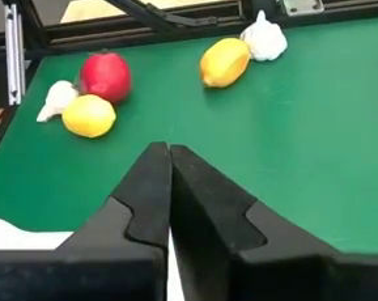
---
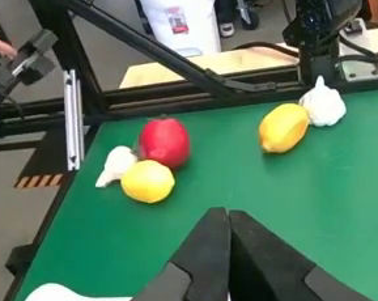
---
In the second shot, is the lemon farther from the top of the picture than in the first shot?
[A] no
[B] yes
B
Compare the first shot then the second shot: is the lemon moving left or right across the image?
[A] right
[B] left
A
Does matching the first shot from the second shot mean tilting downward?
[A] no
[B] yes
B
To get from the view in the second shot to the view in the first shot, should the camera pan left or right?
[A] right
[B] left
A
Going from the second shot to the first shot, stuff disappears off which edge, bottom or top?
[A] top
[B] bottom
A
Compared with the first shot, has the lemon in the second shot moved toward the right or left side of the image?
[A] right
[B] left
A
